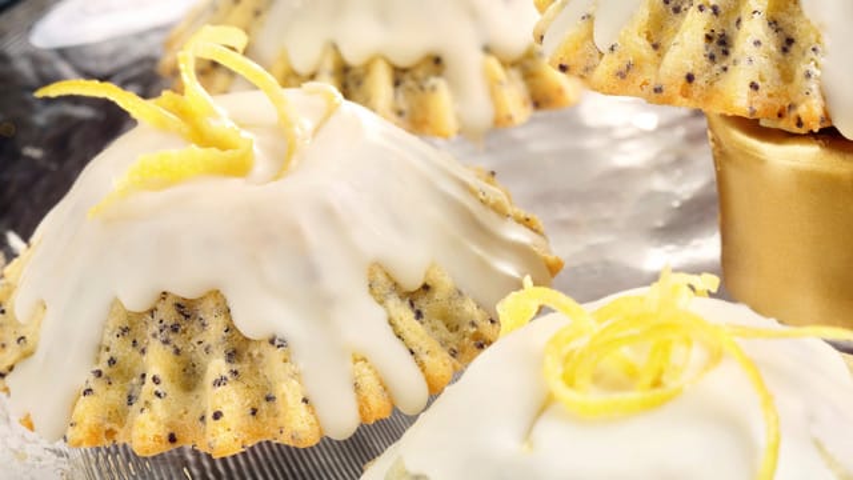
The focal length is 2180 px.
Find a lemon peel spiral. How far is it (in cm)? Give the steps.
Position in the image: (195, 119)
Edge pixels: (37, 95), (336, 92)
Apparent size = √((336 − 37)² + (95 − 92)²) = 299 px
Real size ≈ 4.3 cm
Distance = focal length × real size ÷ apparent size = 2180 × 4.3 ÷ 299 = 31.4 cm
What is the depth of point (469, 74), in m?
0.380
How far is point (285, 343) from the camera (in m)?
0.303
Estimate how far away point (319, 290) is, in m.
0.305
